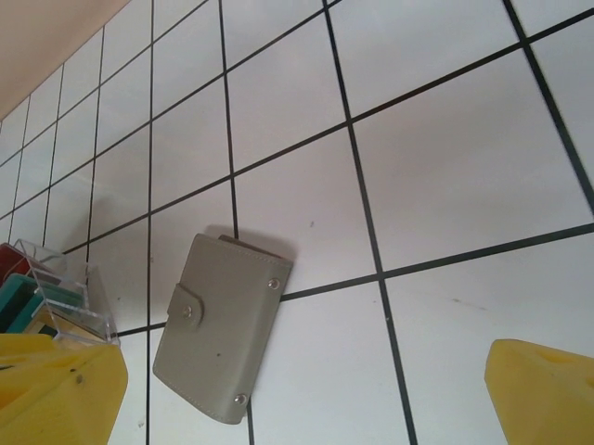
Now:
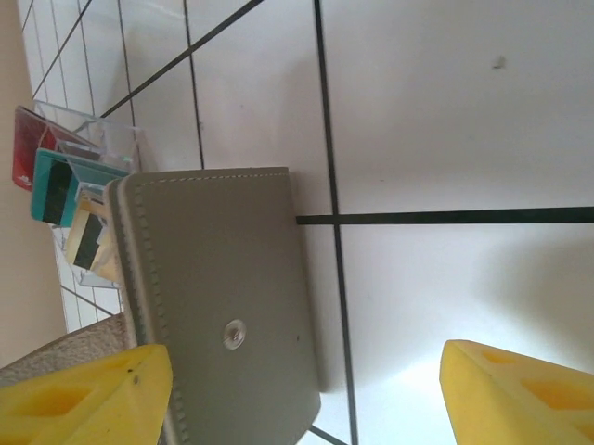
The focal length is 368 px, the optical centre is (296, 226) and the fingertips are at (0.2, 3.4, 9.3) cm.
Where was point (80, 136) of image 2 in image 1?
[47, 266]
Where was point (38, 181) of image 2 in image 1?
[3, 295]
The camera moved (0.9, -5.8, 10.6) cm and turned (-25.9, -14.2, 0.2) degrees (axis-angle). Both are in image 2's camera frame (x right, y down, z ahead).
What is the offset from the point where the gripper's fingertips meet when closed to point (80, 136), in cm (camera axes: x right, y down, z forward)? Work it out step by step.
In image 1: (47, 266)
Lens distortion: small
With the camera's turn undone = (47, 266) rotated by (25.9, 14.2, -0.2) degrees = (155, 100)
Parallax in x = 155 - 80 = 75 px
Pixels from centre = 155 - 296 = -141 px
Depth = (focal length × move right - pixels from centre × move ahead) / parallax = (368 × 0.9 - (-141) × 10.6) / 75 = (331.2 - (-1494.6)) / 75 = 1825.8 / 75 = 24.3 cm
Right of the camera ≈ -14.5 cm
Down from the camera ≈ -6.0 cm
Offset = (right, down, depth) - fingertips = (-14.5, -6.0, 24.3) - (0.2, 3.4, 9.3) = (-14.7, -9.4, 15.0) cm
If I closed now, would that point be between the fingertips? no
